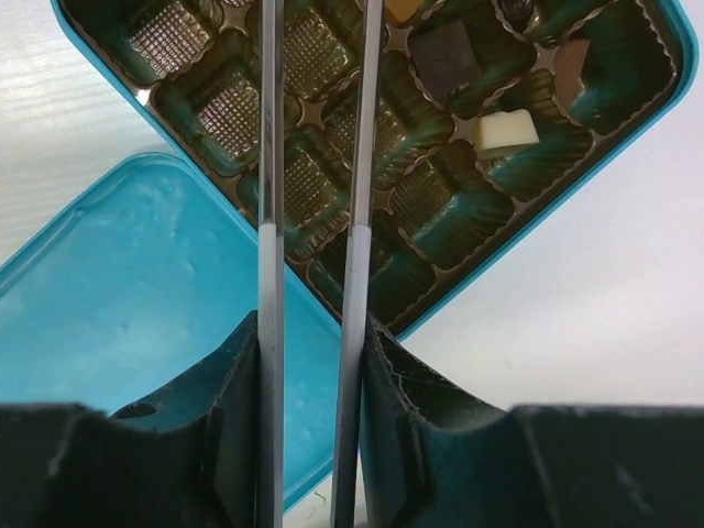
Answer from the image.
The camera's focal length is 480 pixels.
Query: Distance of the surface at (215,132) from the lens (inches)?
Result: 8.4in or so.
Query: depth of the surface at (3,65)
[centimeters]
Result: Around 19.4cm.
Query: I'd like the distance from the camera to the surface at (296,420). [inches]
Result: The camera is 9.9in from the surface at (296,420).
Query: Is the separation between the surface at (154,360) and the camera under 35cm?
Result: yes
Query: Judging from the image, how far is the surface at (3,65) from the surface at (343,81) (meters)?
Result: approx 0.148m
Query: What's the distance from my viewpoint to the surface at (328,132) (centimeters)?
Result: Its depth is about 21.6cm.
